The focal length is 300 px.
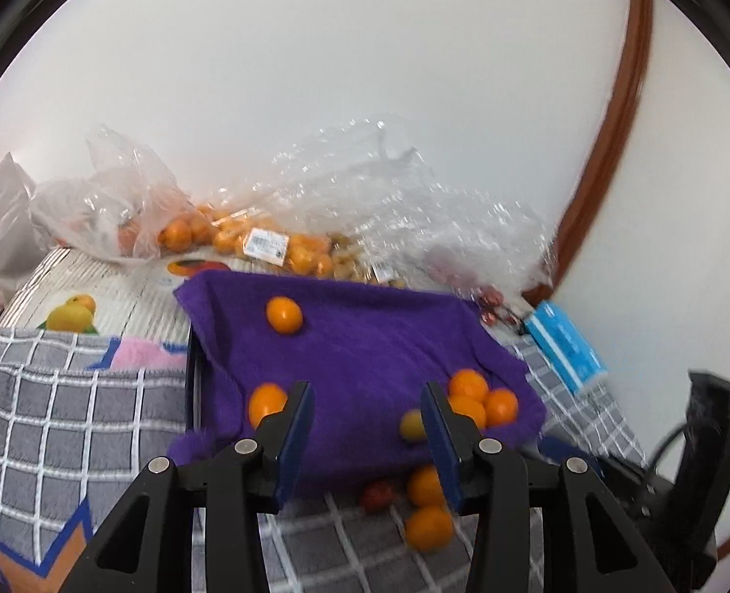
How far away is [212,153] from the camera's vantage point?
352 mm

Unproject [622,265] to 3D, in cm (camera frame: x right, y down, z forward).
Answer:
(57.1, -7.9, 48.7)

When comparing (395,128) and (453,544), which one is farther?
(395,128)

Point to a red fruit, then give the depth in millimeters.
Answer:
(376, 495), 164 millimeters

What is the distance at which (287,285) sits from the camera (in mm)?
303

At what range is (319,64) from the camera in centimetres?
32.3

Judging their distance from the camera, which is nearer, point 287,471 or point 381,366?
point 287,471

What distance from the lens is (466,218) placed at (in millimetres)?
372

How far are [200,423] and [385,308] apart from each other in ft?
0.817

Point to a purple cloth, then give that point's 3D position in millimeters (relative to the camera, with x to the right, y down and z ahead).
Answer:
(373, 344), at (9, 51, 313)

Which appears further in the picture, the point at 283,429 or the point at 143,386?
the point at 143,386

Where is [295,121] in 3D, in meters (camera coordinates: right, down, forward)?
(-0.097, -0.246, 0.366)

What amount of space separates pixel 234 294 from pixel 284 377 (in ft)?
0.317

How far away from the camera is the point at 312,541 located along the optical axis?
0.447ft

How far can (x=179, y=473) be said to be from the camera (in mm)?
62

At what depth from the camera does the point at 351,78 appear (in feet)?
1.141

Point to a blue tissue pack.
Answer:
(564, 344)

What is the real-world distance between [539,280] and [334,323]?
44.9 cm

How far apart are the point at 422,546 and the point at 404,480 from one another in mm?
54

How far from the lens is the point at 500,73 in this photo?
14.99 inches
